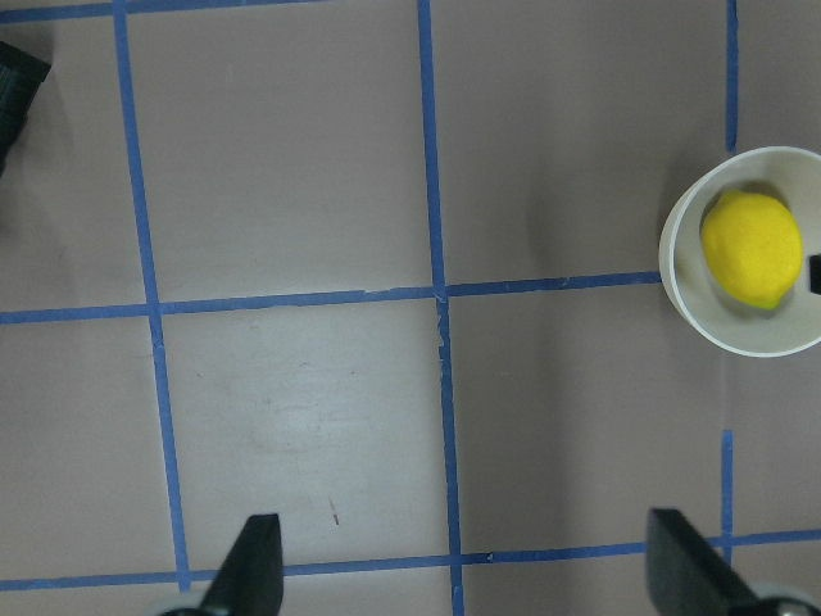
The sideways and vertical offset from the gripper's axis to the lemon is 0.235 m right and 0.080 m up.
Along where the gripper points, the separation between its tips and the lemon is 0.293 m.
